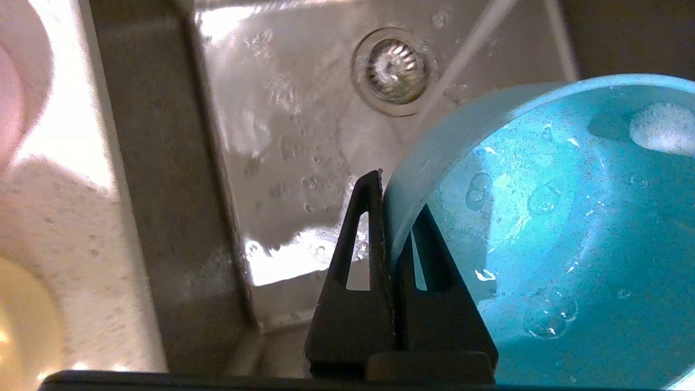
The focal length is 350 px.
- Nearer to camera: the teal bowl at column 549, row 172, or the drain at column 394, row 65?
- The teal bowl
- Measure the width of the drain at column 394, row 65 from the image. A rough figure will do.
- 10 cm
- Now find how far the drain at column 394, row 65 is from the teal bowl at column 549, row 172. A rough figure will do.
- 34 cm
